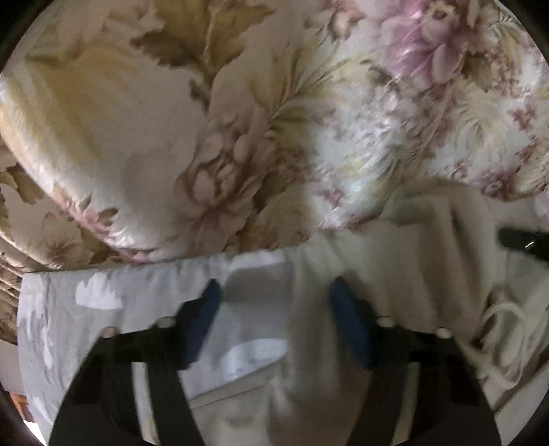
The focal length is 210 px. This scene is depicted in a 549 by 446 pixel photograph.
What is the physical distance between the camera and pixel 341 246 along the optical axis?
133 mm

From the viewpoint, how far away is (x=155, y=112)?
0.286 feet

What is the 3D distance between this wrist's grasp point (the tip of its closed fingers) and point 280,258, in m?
0.014

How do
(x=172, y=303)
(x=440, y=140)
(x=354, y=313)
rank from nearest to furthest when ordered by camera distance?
(x=354, y=313) → (x=172, y=303) → (x=440, y=140)

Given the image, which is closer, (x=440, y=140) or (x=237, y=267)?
(x=237, y=267)

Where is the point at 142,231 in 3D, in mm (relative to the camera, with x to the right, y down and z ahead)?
(-90, 4, 124)

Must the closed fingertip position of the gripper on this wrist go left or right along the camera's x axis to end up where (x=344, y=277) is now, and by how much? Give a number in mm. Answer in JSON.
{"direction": "right", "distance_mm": 42}

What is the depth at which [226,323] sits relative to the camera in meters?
0.116

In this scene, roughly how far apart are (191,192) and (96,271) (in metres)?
0.126

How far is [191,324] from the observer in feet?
0.281

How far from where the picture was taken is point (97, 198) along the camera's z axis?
0.283 ft

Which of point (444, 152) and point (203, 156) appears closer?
point (203, 156)

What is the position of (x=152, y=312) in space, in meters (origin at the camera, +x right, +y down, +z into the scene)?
(-0.086, 0.061, 0.121)

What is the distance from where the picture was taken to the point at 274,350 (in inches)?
4.16

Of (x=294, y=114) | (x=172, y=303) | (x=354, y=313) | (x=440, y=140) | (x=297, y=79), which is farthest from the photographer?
(x=440, y=140)

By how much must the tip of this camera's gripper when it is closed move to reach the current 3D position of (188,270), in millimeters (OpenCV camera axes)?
(-60, -4, 4)

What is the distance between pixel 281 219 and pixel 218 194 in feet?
0.484

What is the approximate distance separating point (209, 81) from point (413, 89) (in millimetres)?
146

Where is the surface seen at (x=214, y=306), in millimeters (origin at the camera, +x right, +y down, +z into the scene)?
(-35, 47, 112)

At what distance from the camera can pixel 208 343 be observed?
11.0cm

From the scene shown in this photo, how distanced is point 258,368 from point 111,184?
0.131 m

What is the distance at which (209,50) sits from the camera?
9.2 centimetres

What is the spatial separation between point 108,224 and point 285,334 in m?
0.129

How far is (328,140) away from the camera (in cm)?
20.6

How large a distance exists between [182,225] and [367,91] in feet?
0.599

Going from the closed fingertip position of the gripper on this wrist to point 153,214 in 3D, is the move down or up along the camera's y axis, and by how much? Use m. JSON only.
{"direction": "up", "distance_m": 0.042}

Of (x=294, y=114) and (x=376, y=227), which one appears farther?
(x=294, y=114)
